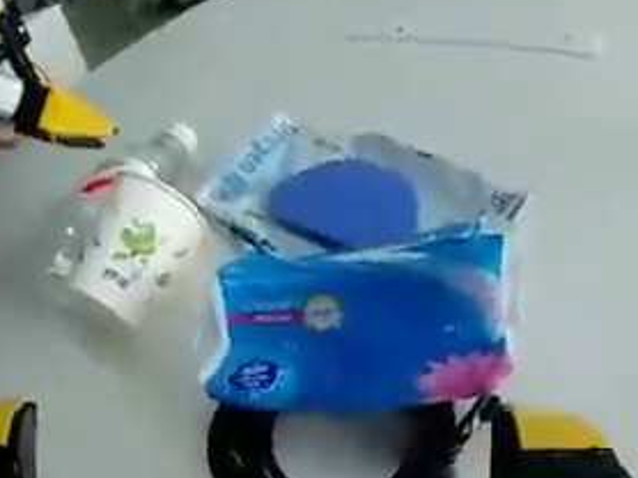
**Question:** How wide is the paper cup at (145, 242) where the fingers would close on it? Roughly is fine.
**Answer:** Approximately 58 mm.

**Question:** how long is the thing, the paper cup at (145, 242)
Roughly is fine.
**Answer:** Maybe 83 mm.

**Question:** Which is nearer to us in this shot, the wipes pack at (375, 329) or the paper cup at (145, 242)?
**Answer:** Going with the wipes pack.

